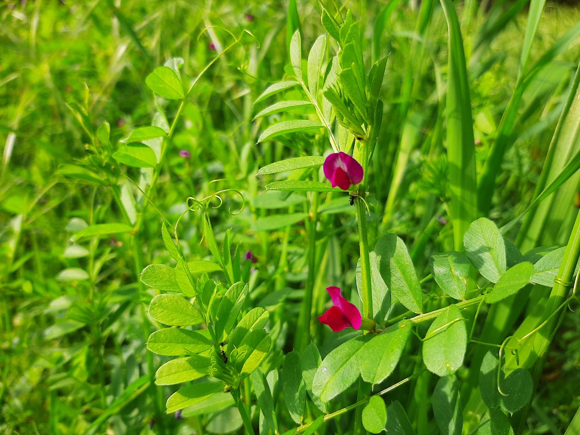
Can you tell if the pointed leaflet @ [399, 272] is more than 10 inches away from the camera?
Nope
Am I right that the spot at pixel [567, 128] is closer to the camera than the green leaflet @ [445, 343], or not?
Nope
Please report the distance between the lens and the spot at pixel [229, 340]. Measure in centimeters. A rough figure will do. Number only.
19
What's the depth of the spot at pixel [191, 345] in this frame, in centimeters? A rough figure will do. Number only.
18
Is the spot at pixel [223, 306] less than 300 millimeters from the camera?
Yep
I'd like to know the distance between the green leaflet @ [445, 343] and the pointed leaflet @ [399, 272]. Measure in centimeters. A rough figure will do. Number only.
3
